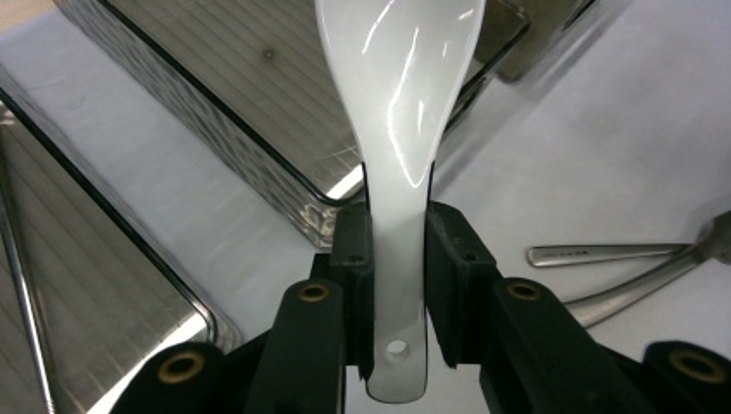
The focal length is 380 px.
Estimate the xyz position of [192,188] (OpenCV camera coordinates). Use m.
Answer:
(-0.101, -0.011, 0.218)

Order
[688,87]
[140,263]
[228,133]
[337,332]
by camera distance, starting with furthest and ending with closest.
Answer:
[688,87] → [140,263] → [228,133] → [337,332]

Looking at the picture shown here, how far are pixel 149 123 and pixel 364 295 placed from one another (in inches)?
8.49

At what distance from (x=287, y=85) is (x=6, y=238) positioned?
175 millimetres

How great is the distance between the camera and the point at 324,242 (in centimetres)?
19.6

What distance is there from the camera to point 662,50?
316 mm

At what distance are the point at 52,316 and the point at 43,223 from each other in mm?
51

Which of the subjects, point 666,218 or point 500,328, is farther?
point 666,218

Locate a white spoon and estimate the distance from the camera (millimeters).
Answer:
(397, 111), 85 millimeters

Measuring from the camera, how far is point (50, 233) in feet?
0.641

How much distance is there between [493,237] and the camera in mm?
231

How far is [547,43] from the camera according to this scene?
9.63 inches

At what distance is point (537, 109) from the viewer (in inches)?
10.76

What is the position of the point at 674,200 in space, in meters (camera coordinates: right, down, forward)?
(0.216, -0.005, 0.259)

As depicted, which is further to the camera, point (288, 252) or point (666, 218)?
point (666, 218)

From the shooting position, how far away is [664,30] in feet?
1.071

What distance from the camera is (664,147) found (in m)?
0.276

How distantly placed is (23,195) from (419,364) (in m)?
0.230
